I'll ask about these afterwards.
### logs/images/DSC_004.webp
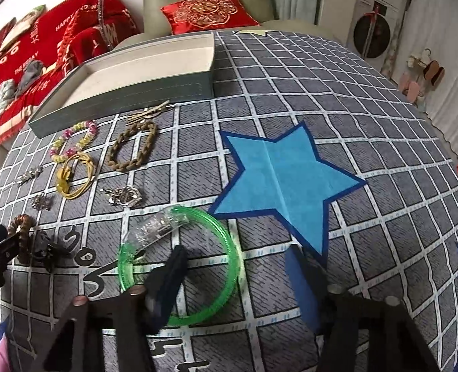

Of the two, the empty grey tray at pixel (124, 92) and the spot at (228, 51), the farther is the spot at (228, 51).
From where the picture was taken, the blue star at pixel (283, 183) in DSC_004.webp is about 15 cm away.
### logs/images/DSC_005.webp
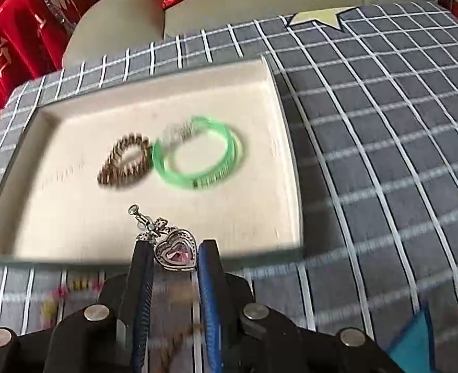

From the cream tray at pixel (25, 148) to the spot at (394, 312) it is 40 cm.
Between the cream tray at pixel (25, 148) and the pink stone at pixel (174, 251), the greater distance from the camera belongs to the cream tray.
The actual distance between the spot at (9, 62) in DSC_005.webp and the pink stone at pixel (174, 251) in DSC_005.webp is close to 92 cm.
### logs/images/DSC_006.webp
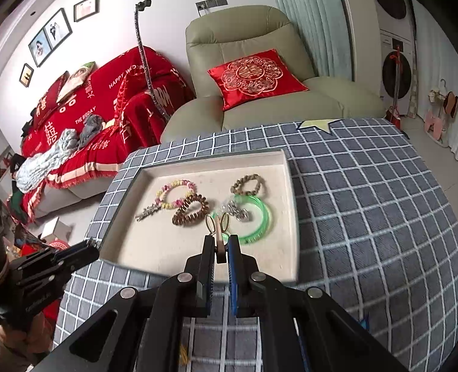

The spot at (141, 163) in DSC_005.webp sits 29 cm from the camera.
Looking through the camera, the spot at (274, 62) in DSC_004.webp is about 28 cm away.
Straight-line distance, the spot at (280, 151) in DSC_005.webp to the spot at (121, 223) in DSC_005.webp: 15 cm.
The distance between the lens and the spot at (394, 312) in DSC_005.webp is 19 cm.
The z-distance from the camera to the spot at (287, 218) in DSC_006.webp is 24 cm.
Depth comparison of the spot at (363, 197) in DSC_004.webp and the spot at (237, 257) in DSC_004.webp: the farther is the spot at (363, 197) in DSC_004.webp.
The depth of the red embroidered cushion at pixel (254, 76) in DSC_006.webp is 77 cm.
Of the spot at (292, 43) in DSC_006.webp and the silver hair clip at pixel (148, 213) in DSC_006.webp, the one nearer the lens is the silver hair clip at pixel (148, 213) in DSC_006.webp.
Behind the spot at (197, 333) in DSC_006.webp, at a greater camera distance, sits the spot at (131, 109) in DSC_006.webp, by 59 cm.
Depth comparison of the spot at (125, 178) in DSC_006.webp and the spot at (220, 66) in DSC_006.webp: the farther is the spot at (220, 66) in DSC_006.webp.
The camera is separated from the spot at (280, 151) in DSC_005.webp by 28 cm.
